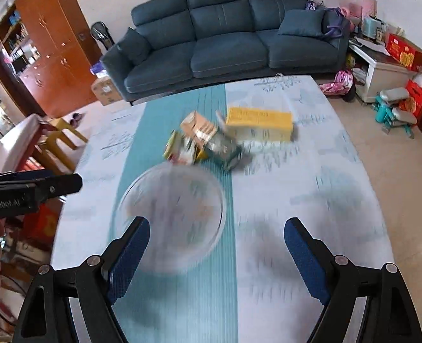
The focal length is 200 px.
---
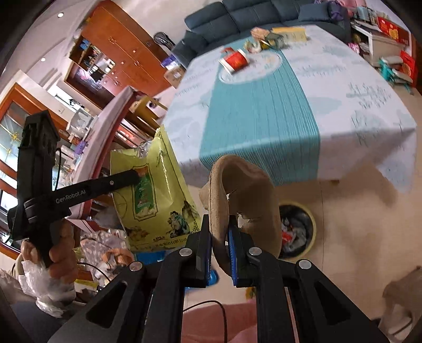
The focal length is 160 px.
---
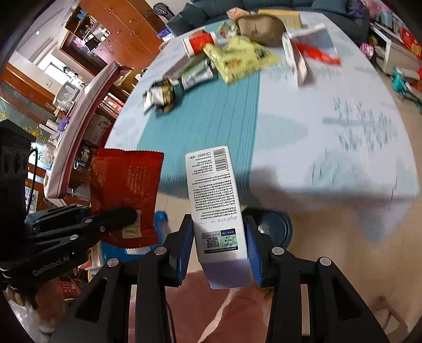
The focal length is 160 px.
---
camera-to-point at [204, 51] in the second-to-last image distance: 1545mm
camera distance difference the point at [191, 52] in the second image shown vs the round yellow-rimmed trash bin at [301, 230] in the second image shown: 910mm
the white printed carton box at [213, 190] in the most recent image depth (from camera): 110mm
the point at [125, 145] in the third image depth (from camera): 277mm
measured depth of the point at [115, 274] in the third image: 56mm
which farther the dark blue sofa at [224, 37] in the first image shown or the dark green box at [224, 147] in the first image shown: the dark blue sofa
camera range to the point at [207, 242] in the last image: 101mm
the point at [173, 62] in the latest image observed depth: 347mm
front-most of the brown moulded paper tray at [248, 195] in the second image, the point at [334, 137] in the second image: the brown moulded paper tray at [248, 195] in the second image
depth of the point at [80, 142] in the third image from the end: 1778mm
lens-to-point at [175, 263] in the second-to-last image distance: 68mm
